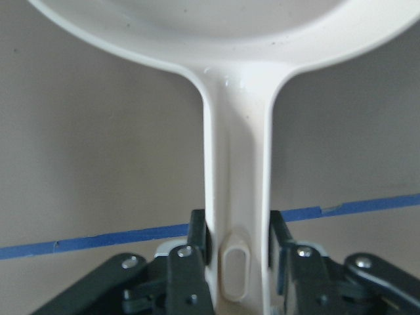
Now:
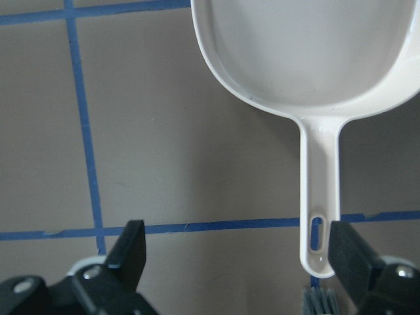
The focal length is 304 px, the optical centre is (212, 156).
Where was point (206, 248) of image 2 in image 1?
[92, 273]
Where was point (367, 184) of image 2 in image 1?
[326, 165]
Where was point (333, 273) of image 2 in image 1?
out of view
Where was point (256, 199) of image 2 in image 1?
[162, 198]
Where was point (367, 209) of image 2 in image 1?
[326, 200]
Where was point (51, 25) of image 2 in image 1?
out of view
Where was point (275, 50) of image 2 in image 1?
out of view
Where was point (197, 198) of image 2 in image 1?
[66, 202]
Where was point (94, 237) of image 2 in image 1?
out of view
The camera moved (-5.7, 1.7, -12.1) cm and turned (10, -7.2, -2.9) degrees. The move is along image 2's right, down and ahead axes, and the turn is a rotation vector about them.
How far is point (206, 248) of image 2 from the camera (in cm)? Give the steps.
Match in image 1: (92, 273)
Lens distortion: small
Corrected for the turn = (92, 273) rotated by (-10, 7.2, 2.9) degrees = (119, 326)
Disparity in x = 119 − 206 = -87 px
Pixels from centre = 119 − 212 = -93 px
Depth = (focal length × move right − pixels from centre × move ahead) / disparity = (304 × (-5.7) − (-93) × (-12.1)) / (-87) = (-1732.8 − 1125.3) / (-87) = -2858.1 / (-87) = 32.9 cm
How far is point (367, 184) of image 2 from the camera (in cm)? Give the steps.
Match in image 1: (326, 165)
Lens distortion: small
Corrected for the turn = (326, 165) rotated by (-10, 7.2, 2.9) degrees = (373, 228)
Disparity in y = 228 − 184 = 44 px
Pixels from centre = 228 − 156 = 72 px
Depth = (focal length × move down − pixels from centre × move ahead) / disparity = (304 × 1.7 − 72 × (-12.1)) / 44 = (516.8 − (-871.2)) / 44 = 1388 / 44 = 31.5 cm
